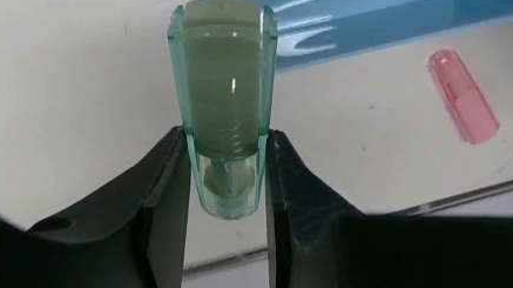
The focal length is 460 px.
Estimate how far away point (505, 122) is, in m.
0.372
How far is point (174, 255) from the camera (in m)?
0.104
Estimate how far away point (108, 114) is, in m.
0.324
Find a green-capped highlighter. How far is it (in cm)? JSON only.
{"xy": [222, 38], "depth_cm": 11.1}
